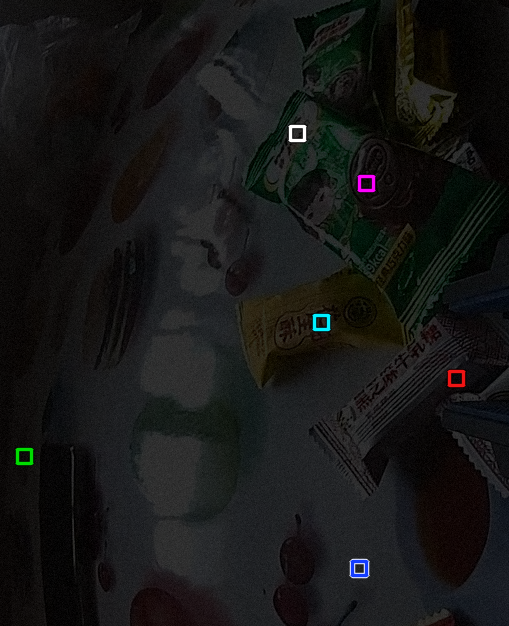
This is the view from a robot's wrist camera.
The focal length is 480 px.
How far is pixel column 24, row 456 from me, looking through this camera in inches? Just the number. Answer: 15.4
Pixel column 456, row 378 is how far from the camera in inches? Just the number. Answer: 5.0
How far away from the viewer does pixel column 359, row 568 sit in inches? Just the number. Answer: 5.7
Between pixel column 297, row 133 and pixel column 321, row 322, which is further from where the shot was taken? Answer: pixel column 297, row 133
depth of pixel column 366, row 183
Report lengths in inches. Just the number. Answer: 6.2
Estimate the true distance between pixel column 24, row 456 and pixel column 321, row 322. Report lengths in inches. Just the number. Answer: 13.9
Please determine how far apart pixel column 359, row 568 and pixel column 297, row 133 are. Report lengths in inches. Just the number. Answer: 6.9
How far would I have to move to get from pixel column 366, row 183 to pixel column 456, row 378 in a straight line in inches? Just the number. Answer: 2.9
